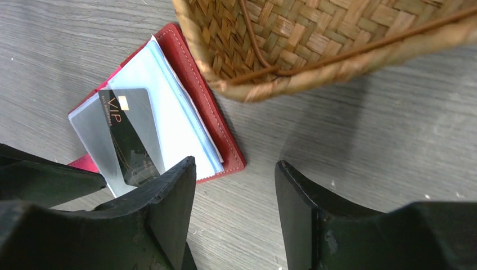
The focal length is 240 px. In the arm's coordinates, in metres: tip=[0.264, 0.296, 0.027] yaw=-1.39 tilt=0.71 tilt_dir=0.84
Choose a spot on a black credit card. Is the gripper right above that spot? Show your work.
Black credit card: pixel (125, 102)
Going straight down, the gripper lands at: (244, 155)
Offset right in the image ≈ -0.094 m
Offset up in the image ≈ 0.028 m
Image right, in the arm's axes = (cos(yaw), sin(yaw)) = (cos(-1.39), sin(-1.39)) = (0.180, -0.984)
Image up, in the arm's axes = (-sin(yaw), cos(yaw)) = (0.984, 0.180)
Move = offset right × image right + offset up × image up = -0.094 × (0.180, -0.984) + 0.028 × (0.984, 0.180) = (0.011, 0.098) m
New position = tip + move = (0.264, 0.296) + (0.011, 0.098) = (0.275, 0.394) m
Length of the move = √(0.011² + 0.098²) = 0.099 m
Lined up (within 0.02 m)? 0.099 ≥ 0.02, so no
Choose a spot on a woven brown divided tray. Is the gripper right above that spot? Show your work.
Woven brown divided tray: pixel (274, 47)
Going straight down, the gripper lands at: (244, 155)
Offset right in the image ≈ 0.017 m
Offset up in the image ≈ 0.067 m
Image right, in the arm's axes = (cos(yaw), sin(yaw)) = (cos(-1.39), sin(-1.39)) = (0.180, -0.984)
Image up, in the arm's axes = (-sin(yaw), cos(yaw)) = (0.984, 0.180)
Move = offset right × image right + offset up × image up = 0.017 × (0.180, -0.984) + 0.067 × (0.984, 0.180) = (0.069, -0.005) m
New position = tip + move = (0.264, 0.296) + (0.069, -0.005) = (0.333, 0.291) m
Length of the move = √(0.069² + (-0.005)²) = 0.069 m
Lined up (within 0.02 m)? 0.069 ≥ 0.02, so no
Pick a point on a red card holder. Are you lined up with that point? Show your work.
Red card holder: pixel (169, 36)
Going straight down, the gripper lands at: (244, 155)
Offset right in the image ≈ -0.052 m
Offset up in the image ≈ 0.073 m
Image right, in the arm's axes = (cos(yaw), sin(yaw)) = (cos(-1.39), sin(-1.39)) = (0.180, -0.984)
Image up, in the arm's axes = (-sin(yaw), cos(yaw)) = (0.984, 0.180)
Move = offset right × image right + offset up × image up = -0.052 × (0.180, -0.984) + 0.073 × (0.984, 0.180) = (0.062, 0.064) m
New position = tip + move = (0.264, 0.296) + (0.062, 0.064) = (0.326, 0.360) m
Length of the move = √(0.062² + 0.064²) = 0.089 m
Lined up (within 0.02 m)? 0.089 ≥ 0.02, so no
